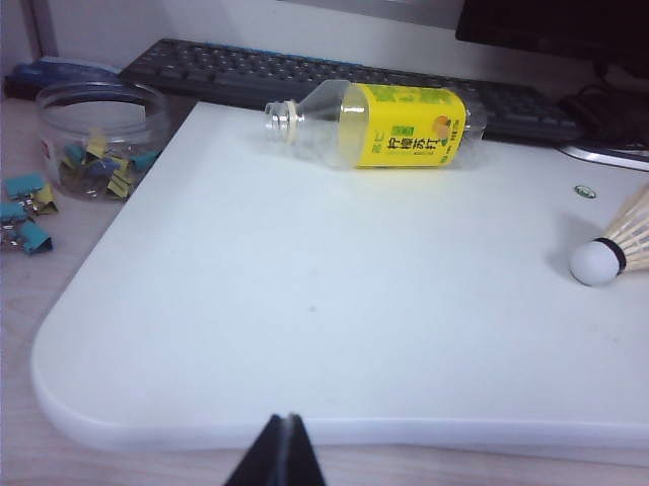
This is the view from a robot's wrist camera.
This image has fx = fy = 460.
Tell me the distance between the camera and the keyboard at (226,75). No need to be exact. Answer in a sentence.
That's 17 inches.
Please say if the keyboard at (226,75) is on the left or right of the tool. Answer in a sentence.
That's left.
